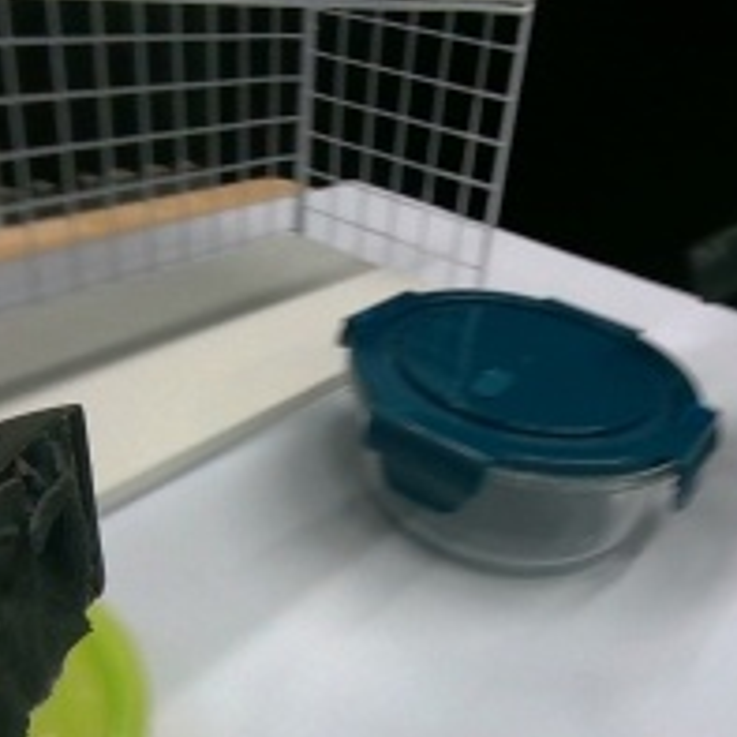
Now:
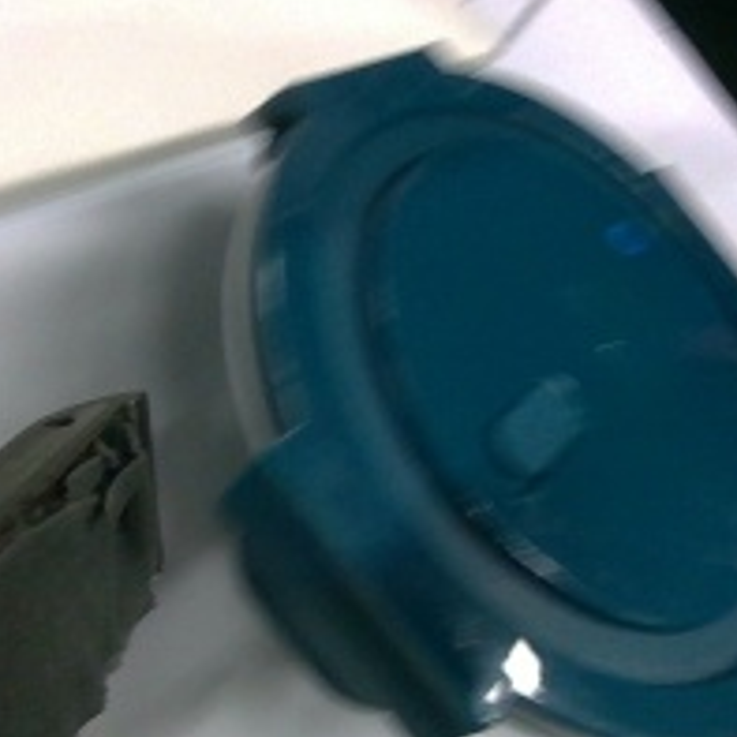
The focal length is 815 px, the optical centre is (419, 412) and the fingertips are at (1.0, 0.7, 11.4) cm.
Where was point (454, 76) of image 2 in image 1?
[424, 296]
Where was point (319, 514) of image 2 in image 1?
[394, 418]
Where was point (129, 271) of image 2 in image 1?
[314, 446]
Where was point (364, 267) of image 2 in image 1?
[396, 358]
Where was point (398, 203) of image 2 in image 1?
[406, 337]
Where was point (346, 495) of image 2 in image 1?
[403, 412]
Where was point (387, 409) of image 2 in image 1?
[417, 391]
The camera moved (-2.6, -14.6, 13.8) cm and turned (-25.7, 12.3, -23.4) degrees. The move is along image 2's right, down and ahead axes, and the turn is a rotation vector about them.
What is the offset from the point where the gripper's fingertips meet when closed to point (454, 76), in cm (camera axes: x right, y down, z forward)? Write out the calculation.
Match in image 1: (424, 296)
Lens distortion: small
With the camera's turn undone = (424, 296) rotated by (25.7, -12.3, 23.4) degrees = (374, -154)
Shift in y = -154 - 76 = -230 px
Pixels from centre = -154 - 412 = -566 px
Depth = (focal length * move down - pixels from centre * move ahead) / shift = (815 * (-14.6) - (-566) * 13.8) / (-230) = (-11899 - (-7810.8)) / (-230) = -4088.2 / (-230) = 17.8 cm
Right of the camera = (x - centre x) * depth / focal length = (454 - 419) * 17.8 / 815 = 0.8 cm
Down from the camera = (y - centre y) * depth / focal length = (76 - 412) * 17.8 / 815 = -7.3 cm
From the fingertips = (right, down, depth) - fingertips = (0.8, -7.3, 17.8) - (1.0, 0.7, 11.4) = (-0.2, -8.0, 6.4) cm
Between the fingers? no
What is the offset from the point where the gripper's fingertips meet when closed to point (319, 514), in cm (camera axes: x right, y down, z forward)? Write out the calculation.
Match in image 1: (394, 418)
Lens distortion: small
With the camera's turn undone = (394, 418) rotated by (25.7, -12.3, 23.4) degrees = (286, -21)
Shift in y = -21 - 514 = -535 px
Pixels from centre = -21 - 412 = -433 px
Depth = (focal length * move down - pixels from centre * move ahead) / shift = (815 * (-14.6) - (-433) * 13.8) / (-535) = (-11899 - (-5975.4)) / (-535) = -5923.6 / (-535) = 11.1 cm
Right of the camera = (x - centre x) * depth / focal length = (319 - 419) * 11.1 / 815 = -1.4 cm
Down from the camera = (y - centre y) * depth / focal length = (514 - 412) * 11.1 / 815 = 1.4 cm
From the fingertips = (right, down, depth) - fingertips = (-1.4, 1.4, 11.1) - (1.0, 0.7, 11.4) = (-2.4, 0.7, -0.3) cm
Between the fingers? maybe
